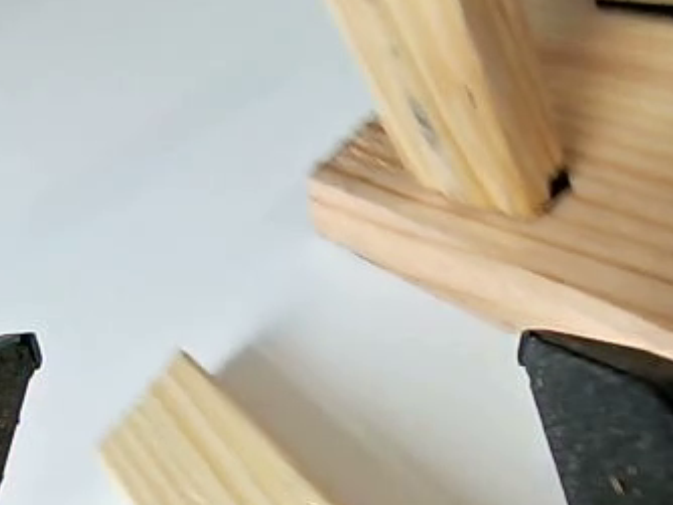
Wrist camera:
Input: What distance separates the surface at (543, 310) from the camera?
Output: Approximately 159mm
Input: How far apart, point to point, are the surface at (391, 276) and the surface at (543, 310)?
Output: Approximately 52mm
Input: If I'm looking through this camera, how far away is the surface at (3, 435)?
Output: Approximately 81mm
Input: Is the surface at (375, 202) nearer to the camera than the surface at (160, 465), or the other way round?
Output: The surface at (160, 465)
Input: How far does the camera sit from the surface at (655, 302)?
Output: Approximately 144mm
Input: How much farther than the surface at (160, 427) is the surface at (391, 276) from the camera?
Output: Approximately 51mm
Input: What's the straight distance from the surface at (655, 302) over to the surface at (3, 435)?
Output: Approximately 134mm
